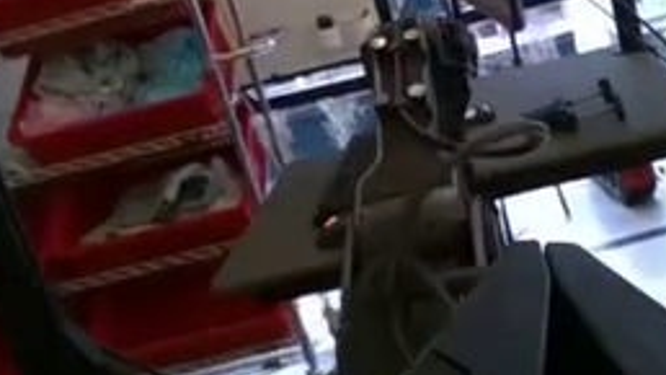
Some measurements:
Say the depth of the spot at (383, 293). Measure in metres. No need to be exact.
Around 0.42 metres.
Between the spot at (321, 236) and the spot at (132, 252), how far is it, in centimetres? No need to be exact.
Around 135 centimetres.
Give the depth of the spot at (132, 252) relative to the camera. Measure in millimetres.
Around 2540 millimetres.
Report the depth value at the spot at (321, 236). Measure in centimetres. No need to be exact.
Around 131 centimetres.
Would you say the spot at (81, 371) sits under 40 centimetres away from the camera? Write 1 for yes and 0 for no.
0
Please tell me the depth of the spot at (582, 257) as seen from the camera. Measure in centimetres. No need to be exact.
Around 10 centimetres.
